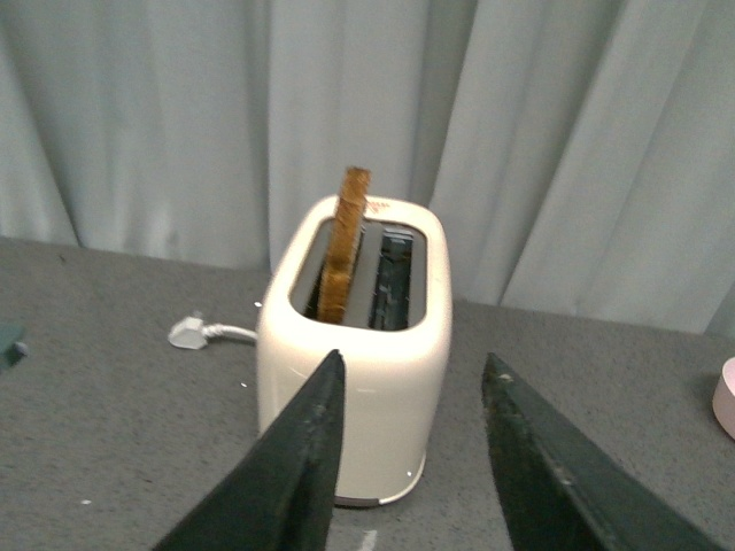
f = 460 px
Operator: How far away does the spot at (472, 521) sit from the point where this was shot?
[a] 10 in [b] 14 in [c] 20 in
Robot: [b] 14 in
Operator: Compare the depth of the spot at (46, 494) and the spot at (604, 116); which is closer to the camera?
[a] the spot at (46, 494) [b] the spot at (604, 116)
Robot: [a] the spot at (46, 494)
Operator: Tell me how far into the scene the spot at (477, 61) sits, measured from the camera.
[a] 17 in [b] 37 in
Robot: [a] 17 in
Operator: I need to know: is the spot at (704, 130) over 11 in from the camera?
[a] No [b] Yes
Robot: [b] Yes
